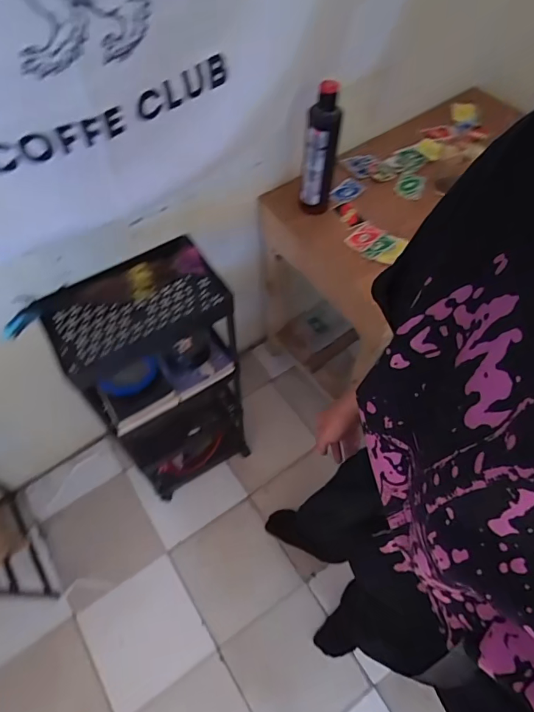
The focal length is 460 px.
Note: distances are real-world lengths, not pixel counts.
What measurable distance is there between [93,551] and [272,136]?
4.094 ft

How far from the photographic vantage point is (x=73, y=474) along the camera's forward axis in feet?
4.716

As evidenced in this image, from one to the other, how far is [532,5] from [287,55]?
0.697 metres

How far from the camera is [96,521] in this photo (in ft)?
4.629

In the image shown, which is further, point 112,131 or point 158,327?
point 158,327

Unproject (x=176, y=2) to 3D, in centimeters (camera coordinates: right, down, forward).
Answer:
(-12.2, -47.7, 60.9)

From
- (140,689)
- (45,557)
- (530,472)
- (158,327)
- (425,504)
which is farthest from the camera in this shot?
(45,557)

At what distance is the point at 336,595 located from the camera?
49.94 inches

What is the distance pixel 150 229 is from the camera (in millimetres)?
992

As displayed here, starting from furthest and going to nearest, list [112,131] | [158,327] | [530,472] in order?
1. [158,327]
2. [112,131]
3. [530,472]

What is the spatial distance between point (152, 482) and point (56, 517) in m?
0.318

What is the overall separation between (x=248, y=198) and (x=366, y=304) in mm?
390

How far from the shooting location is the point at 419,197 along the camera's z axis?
1118 mm

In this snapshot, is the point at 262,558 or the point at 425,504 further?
the point at 262,558

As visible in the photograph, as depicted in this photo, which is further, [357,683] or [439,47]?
[357,683]

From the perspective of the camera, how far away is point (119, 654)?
1210 mm

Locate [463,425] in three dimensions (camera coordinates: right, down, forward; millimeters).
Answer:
(122, 43, 287)

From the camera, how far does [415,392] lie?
1.190 feet

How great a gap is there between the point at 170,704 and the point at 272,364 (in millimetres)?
1018

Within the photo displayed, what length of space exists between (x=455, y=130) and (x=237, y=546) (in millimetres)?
1328

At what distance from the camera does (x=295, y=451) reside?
153.0cm

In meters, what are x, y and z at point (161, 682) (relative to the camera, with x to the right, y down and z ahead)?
(-0.278, 0.854, 1.183)

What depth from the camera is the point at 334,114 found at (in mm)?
899
